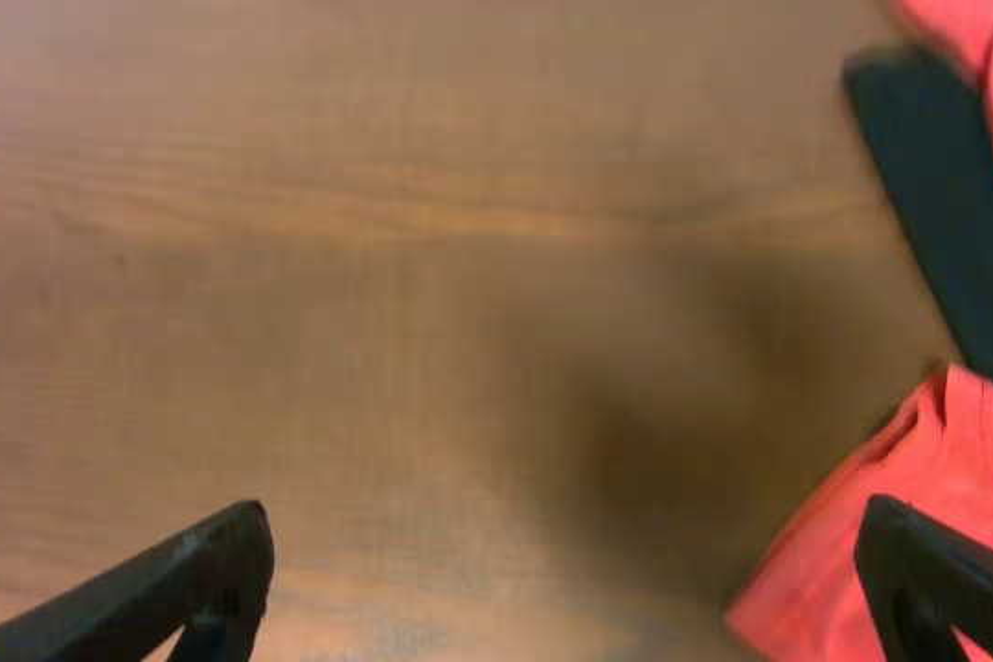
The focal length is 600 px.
Q1. Sideways move to line up with the black garment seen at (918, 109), please.
A1. 20.1 centimeters to the right

Q2. Question for the scene: gripper goes 60 centimeters ahead in its facing direction — is the black garment still beyond it?
A2. no

